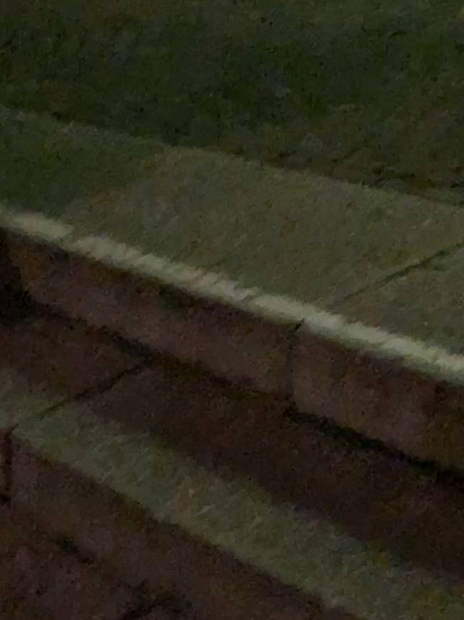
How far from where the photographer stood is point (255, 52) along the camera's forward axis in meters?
3.50

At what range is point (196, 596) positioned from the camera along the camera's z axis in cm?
147

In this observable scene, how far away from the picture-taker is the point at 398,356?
5.27ft

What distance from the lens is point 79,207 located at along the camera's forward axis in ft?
7.17

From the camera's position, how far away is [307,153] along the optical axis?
8.31ft

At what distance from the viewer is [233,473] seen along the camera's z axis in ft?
5.18

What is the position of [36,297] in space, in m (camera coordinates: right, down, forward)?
(-0.35, -0.02, 1.99)

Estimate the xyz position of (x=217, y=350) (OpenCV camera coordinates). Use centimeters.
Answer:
(-2, 6, 177)

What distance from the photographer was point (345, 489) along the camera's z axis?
1.52m

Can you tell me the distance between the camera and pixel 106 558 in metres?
1.56

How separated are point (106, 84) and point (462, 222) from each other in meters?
1.40

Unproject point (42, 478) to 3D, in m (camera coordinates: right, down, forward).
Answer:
(-0.28, 0.25, 1.67)

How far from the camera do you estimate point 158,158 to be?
235 cm
